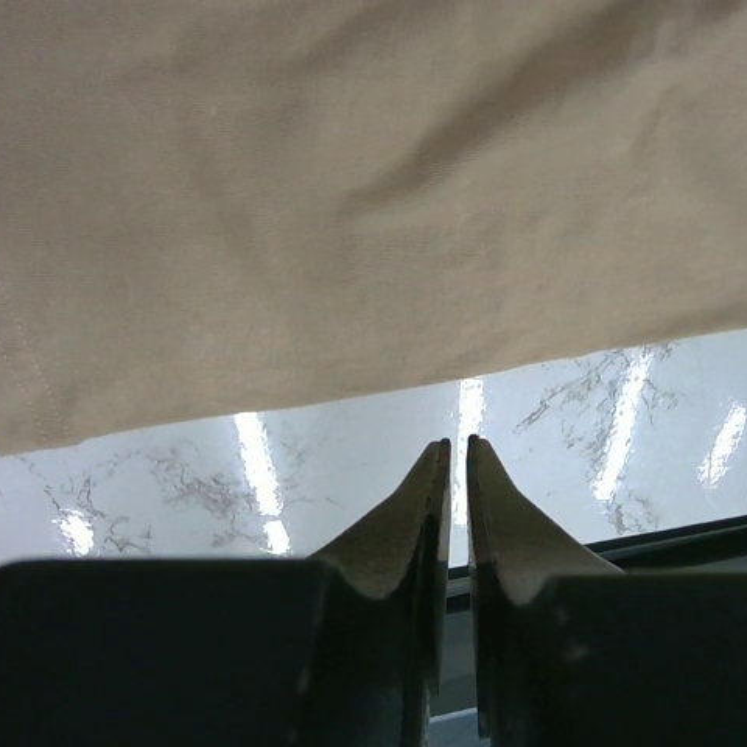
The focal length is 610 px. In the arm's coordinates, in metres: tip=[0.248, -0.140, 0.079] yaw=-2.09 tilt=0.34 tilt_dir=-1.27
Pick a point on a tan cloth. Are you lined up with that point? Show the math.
Tan cloth: pixel (231, 206)
Going straight down, the gripper lands at: (408, 310)
Offset right in the image ~ -0.048 m
Offset up in the image ~ 0.042 m
Image right, in the arm's axes = (cos(yaw), sin(yaw)) = (cos(-2.09), sin(-2.09)) = (-0.496, -0.868)
Image up, in the arm's axes = (-sin(yaw), cos(yaw)) = (0.868, -0.496)
Move = offset right * image right + offset up * image up = -0.048 * (-0.496, -0.868) + 0.042 * (0.868, -0.496) = (0.060, 0.021) m
New position = tip + move = (0.248, -0.140) + (0.060, 0.021) = (0.308, -0.119) m
Length of the move = sqrt(0.060**2 + 0.021**2) = 0.064 m
Lined up (within 0.02 m)? 0.064 >= 0.02, so no
